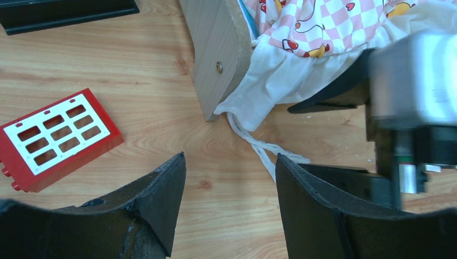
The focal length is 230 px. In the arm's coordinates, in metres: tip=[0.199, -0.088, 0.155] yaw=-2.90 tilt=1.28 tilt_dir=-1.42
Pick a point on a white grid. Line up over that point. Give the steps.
White grid: at (35, 121)
Where the gripper would land: (195, 189)
Offset right in the image ≈ -0.164 m
Offset up in the image ≈ 0.052 m
Image right, in the arm's axes = (cos(yaw), sin(yaw)) = (cos(-2.90), sin(-2.90)) = (-0.971, -0.239)
Image up, in the arm's axes = (-sin(yaw), cos(yaw)) = (0.239, -0.971)
Move = offset right × image right + offset up × image up = -0.164 × (-0.971, -0.239) + 0.052 × (0.239, -0.971) = (0.172, -0.011) m
Target = tip + move = (0.199, -0.088) + (0.172, -0.011) = (0.371, -0.099) m
Distance to move = √(0.172² + (-0.011)²) = 0.172 m
Lined up before moving (within 0.02 m)? 0.172 ≥ 0.02, so no
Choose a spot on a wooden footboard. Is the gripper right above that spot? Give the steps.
Wooden footboard: at (214, 19)
Where the gripper would land: (195, 189)
Offset right in the image ≈ -0.009 m (measured parallel to the ground, though from here the point appears right of the landing spot)
Offset up in the image ≈ 0.141 m
Image right, in the arm's axes = (cos(yaw), sin(yaw)) = (cos(-2.90), sin(-2.90)) = (-0.971, -0.239)
Image up, in the arm's axes = (-sin(yaw), cos(yaw)) = (0.239, -0.971)
Move = offset right × image right + offset up × image up = -0.009 × (-0.971, -0.239) + 0.141 × (0.239, -0.971) = (0.042, -0.135) m
Target = tip + move = (0.199, -0.088) + (0.042, -0.135) = (0.241, -0.223) m
Distance to move = √(0.042² + (-0.135)²) = 0.141 m
Lined up (within 0.02 m)? 0.141 ≥ 0.02, so no
